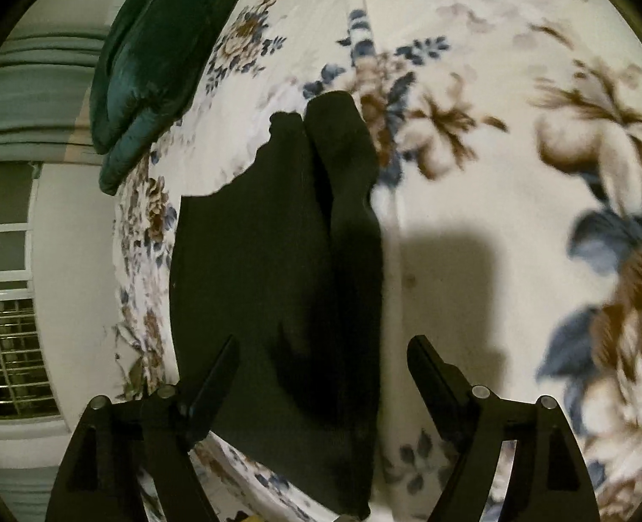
Query: Does the gap between the lens and the flowered bedspread at pixel (x=473, y=256) exceed 0.1 metres?
Result: yep
Query: Depth-wise, the spot at pixel (x=536, y=311) or the spot at pixel (x=324, y=45): which comes first?
Result: the spot at pixel (x=536, y=311)
Query: Looking at this photo, would you say the spot at pixel (x=507, y=297) is nearer to the camera than the spot at pixel (x=299, y=180)?
Result: yep
Query: nearer the camera? the spot at pixel (x=299, y=96) or the spot at pixel (x=492, y=141)
Result: the spot at pixel (x=492, y=141)
Query: In three-dimensional space, how far apart are the spot at pixel (x=492, y=141) and the flowered bedspread at pixel (x=473, y=256)? Round it.
Result: around 0.07 metres
Query: How far is the spot at pixel (x=498, y=144) from where the picture was taken? Round it.
Result: around 0.11 metres
Query: Distance, the spot at pixel (x=299, y=180) to the spot at pixel (x=299, y=96)? Round it.
Result: around 0.09 metres
